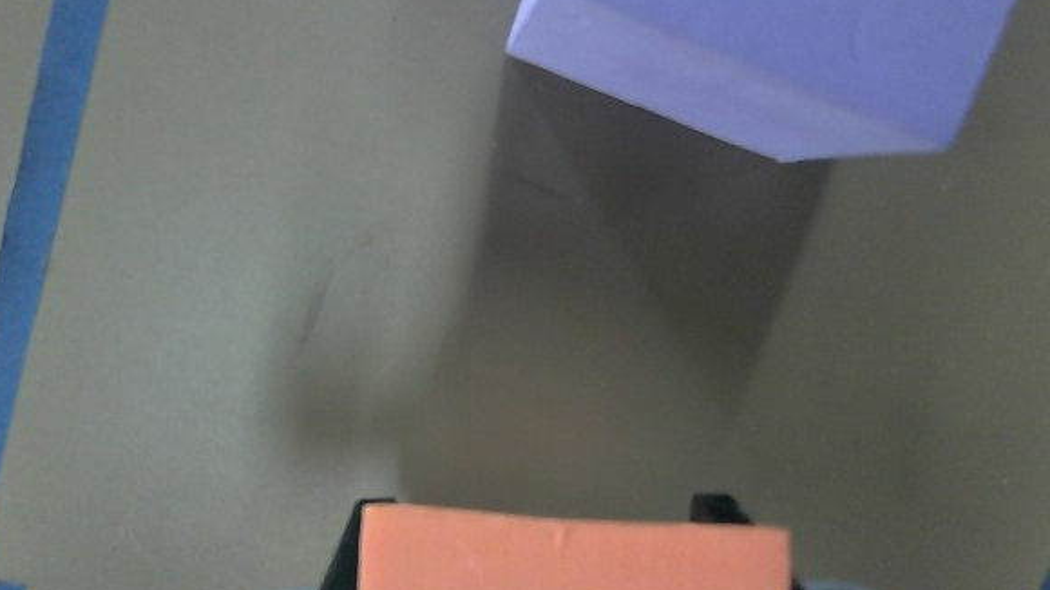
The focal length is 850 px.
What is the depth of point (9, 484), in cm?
18.3
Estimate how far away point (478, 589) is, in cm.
11.7
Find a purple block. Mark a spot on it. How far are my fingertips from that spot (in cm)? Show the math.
Where the fingertips would meet: pixel (546, 542), depth ≈ 15.9 cm
Purple block: pixel (790, 31), depth ≈ 11.6 cm
Forward = object depth - fingertip depth = 11.6 - 15.9 = -4.3 cm
Right of the fingertips ≈ 3.0 cm
Down from the fingertips ≈ -8.0 cm
Total distance = sqrt(forward^2 + right^2 + down^2) = sqrt((-4.3)^2 + 3.0^2 + (-8.0)^2) = 9.6 cm
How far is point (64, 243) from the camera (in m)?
0.176
